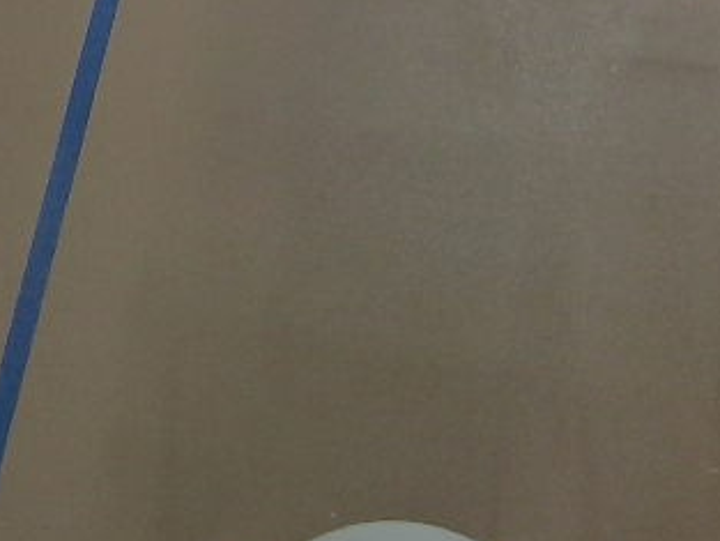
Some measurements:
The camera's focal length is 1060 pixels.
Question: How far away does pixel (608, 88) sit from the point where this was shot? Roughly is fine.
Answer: 40 centimetres

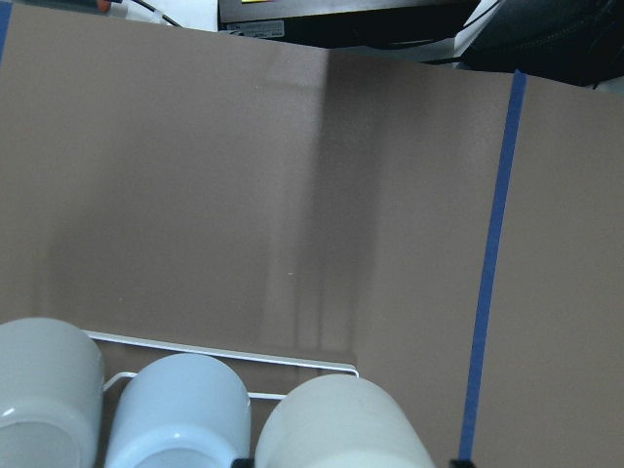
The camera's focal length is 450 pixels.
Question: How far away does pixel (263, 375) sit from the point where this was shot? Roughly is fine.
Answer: 34 centimetres

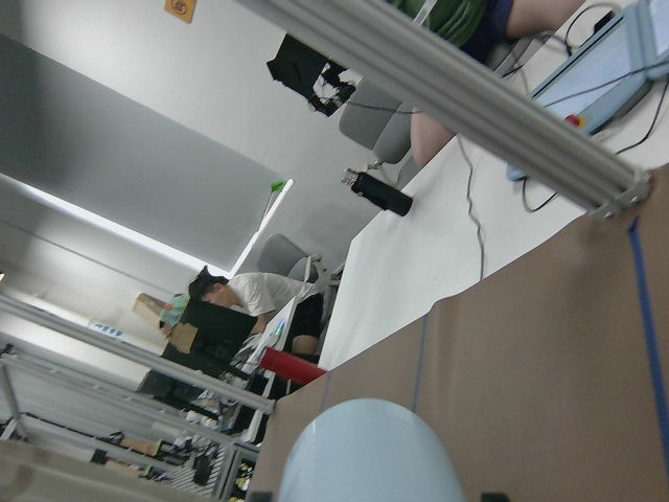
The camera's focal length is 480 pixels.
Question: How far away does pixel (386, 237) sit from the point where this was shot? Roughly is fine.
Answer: 157 centimetres

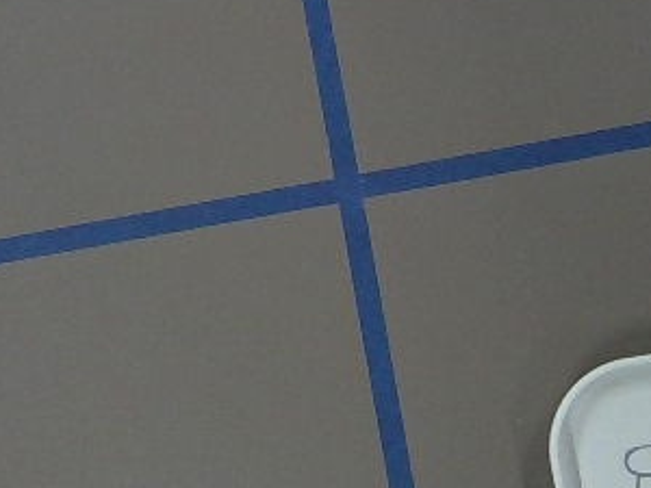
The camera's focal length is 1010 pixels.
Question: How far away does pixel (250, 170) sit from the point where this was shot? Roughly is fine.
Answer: 41 centimetres

